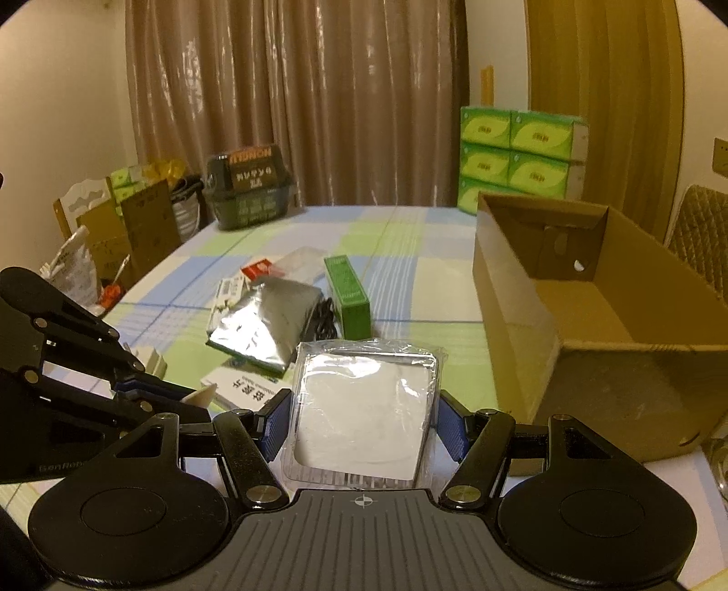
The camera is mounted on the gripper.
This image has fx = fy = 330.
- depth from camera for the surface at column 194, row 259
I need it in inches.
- around 22.8 inches
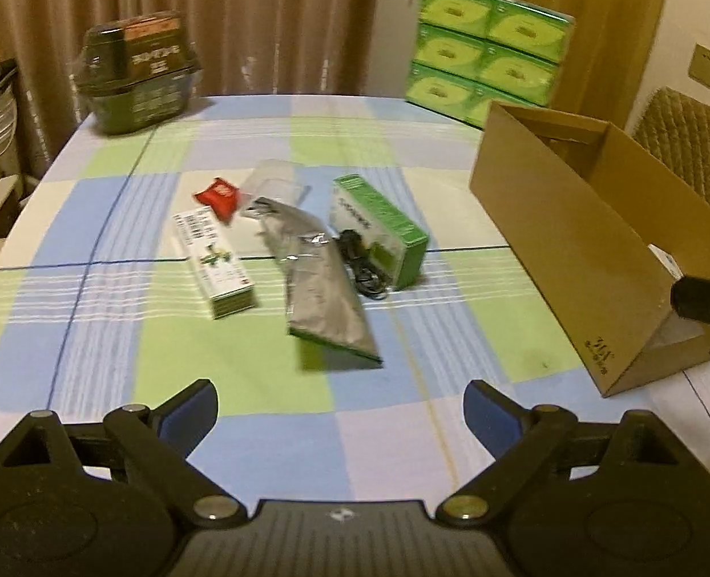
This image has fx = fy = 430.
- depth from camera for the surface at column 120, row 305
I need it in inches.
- around 12.7 inches
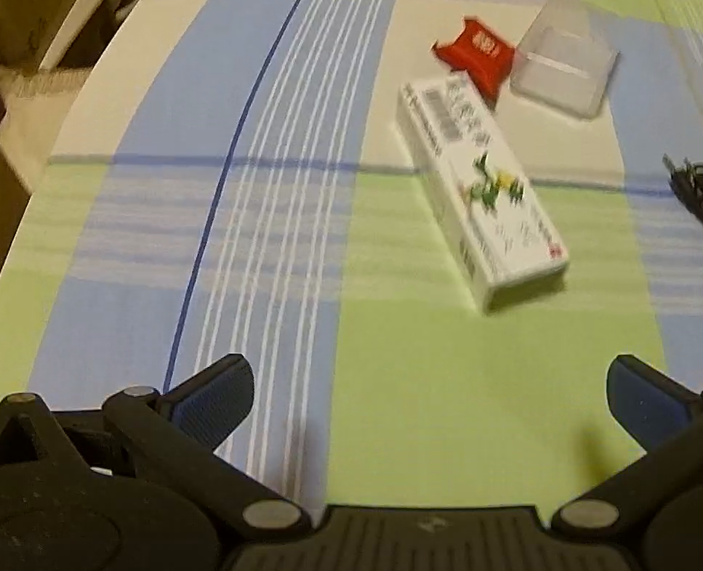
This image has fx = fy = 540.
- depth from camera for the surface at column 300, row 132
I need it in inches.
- around 11.1 inches
